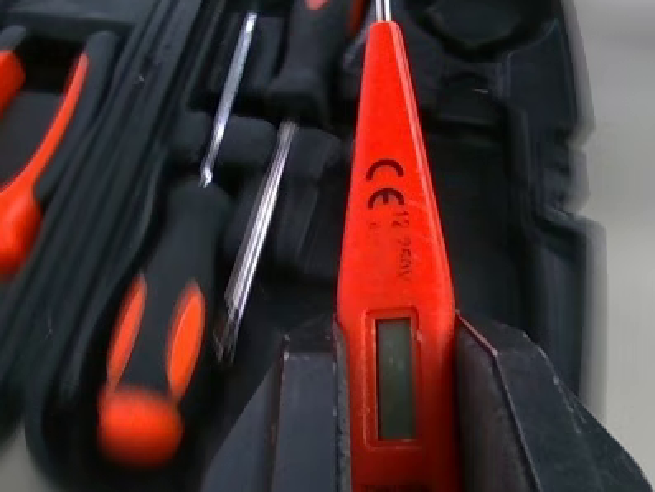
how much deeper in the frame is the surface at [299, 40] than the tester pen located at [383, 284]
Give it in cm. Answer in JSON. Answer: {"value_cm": 14.9}
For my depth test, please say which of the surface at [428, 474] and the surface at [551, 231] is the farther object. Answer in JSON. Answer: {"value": "surface at [551, 231]"}
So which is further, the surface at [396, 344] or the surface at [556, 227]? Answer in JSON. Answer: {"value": "surface at [556, 227]"}
